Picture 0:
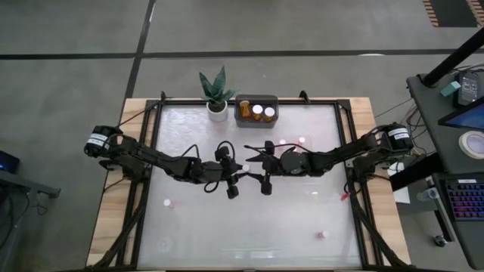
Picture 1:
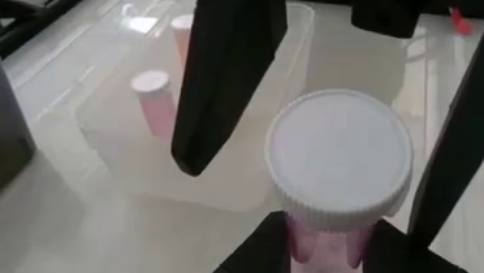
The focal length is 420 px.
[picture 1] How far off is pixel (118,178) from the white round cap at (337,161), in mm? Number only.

264

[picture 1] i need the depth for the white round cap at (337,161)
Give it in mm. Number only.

73

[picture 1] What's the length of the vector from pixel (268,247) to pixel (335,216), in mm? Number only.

19

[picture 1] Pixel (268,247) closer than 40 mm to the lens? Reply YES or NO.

NO

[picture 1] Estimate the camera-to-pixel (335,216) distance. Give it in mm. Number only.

69

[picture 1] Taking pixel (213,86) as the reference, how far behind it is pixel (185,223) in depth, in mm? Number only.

193

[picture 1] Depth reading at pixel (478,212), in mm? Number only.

266

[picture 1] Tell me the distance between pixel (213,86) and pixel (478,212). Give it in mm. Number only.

247

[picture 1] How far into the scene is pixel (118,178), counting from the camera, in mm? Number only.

314

